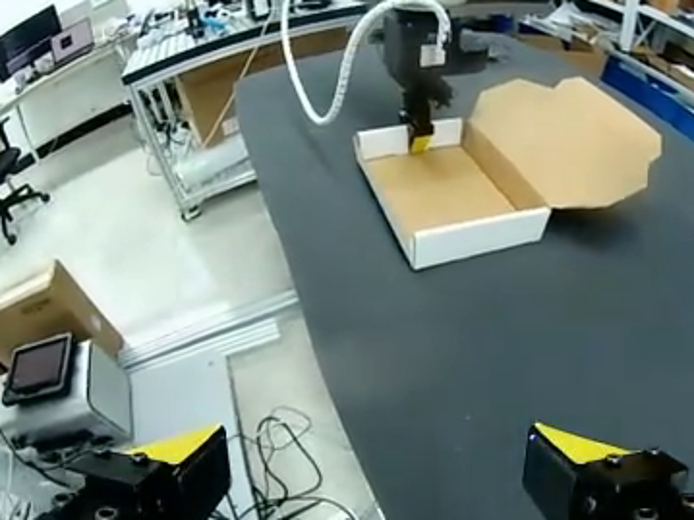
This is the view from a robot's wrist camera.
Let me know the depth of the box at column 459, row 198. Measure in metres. 0.437
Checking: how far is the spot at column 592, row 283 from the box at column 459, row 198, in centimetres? 17.3
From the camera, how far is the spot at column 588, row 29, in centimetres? 230.1
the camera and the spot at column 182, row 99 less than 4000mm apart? yes
